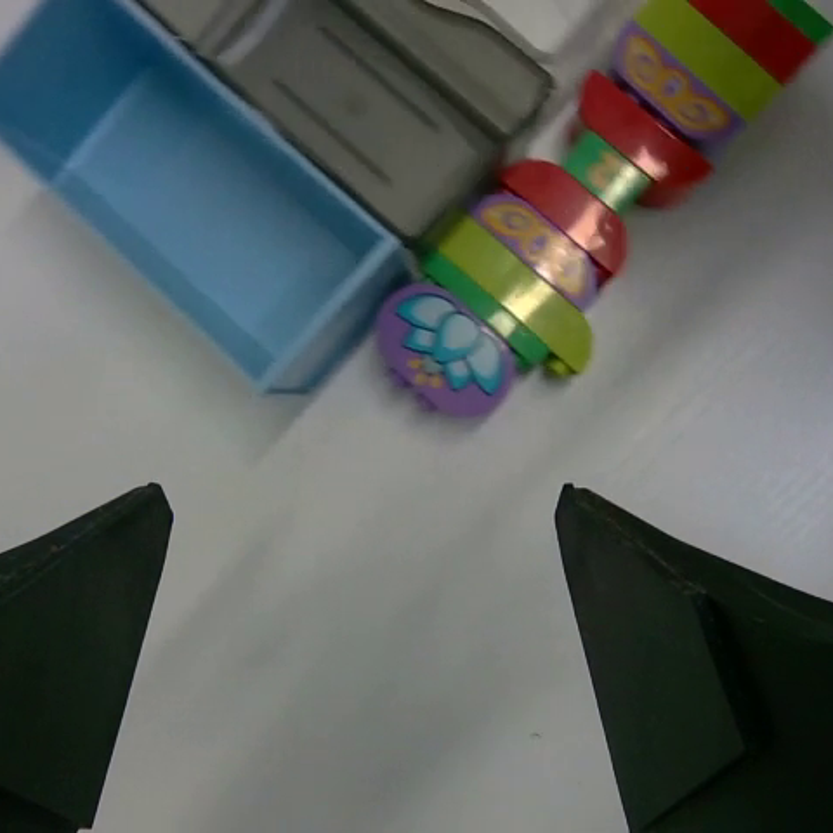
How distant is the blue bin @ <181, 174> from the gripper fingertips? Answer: 235 mm
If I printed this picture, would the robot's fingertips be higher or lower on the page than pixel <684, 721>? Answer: higher
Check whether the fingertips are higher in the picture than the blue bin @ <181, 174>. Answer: no
